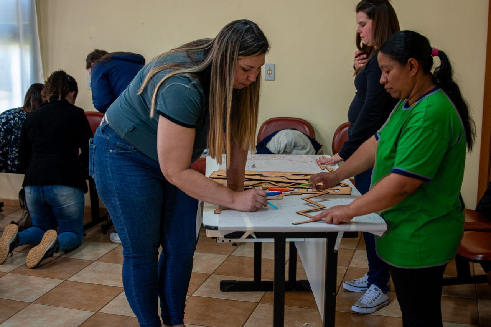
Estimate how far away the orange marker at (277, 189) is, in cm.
152.0
